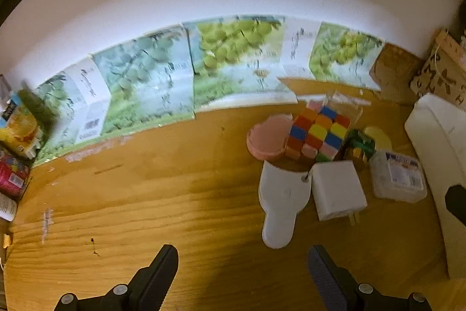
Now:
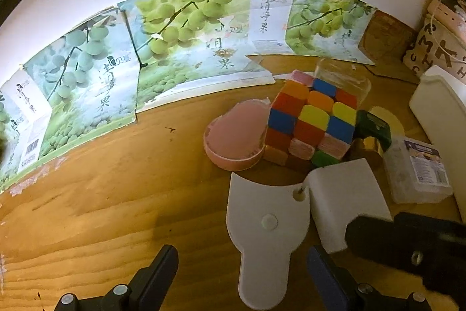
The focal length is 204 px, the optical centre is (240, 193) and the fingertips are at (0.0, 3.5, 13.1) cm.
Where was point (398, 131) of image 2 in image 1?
[384, 146]
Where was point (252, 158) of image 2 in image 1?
[278, 153]
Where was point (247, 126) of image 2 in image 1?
[276, 133]
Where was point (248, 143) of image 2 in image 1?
[276, 143]
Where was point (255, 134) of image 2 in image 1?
[281, 138]
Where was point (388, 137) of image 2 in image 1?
[372, 149]
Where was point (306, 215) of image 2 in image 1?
[308, 191]
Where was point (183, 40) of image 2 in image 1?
[229, 58]
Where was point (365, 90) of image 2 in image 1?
[357, 116]
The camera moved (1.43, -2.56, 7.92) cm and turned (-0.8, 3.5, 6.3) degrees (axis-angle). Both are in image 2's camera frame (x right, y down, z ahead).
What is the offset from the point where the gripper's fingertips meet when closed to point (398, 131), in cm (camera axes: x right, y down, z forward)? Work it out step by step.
Match in image 1: (384, 146)
Lens distortion: too large to triangulate
Depth: about 16.8 cm
Right of the camera: about 17.4 cm
Down from the camera: about -6.9 cm
Offset = (right, down, depth) - fingertips = (17.4, -6.9, 16.8) - (0.0, 3.5, 13.1) = (17.4, -10.4, 3.7) cm
Is that point where the fingertips would close? no
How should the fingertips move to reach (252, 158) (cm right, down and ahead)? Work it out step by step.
Match in image 1: (278, 153)
Lens distortion: too large to triangulate
Depth: about 14.5 cm
Right of the camera = (x - centre x) * depth / focal length = (252 - 240) * 14.5 / 204 = 0.9 cm
Down from the camera = (y - centre y) * depth / focal length = (158 - 193) * 14.5 / 204 = -2.5 cm
Offset = (right, down, depth) - fingertips = (0.9, -2.5, 14.5) - (0.0, 3.5, 13.1) = (0.9, -6.0, 1.4) cm
Is that point where the fingertips would close? no
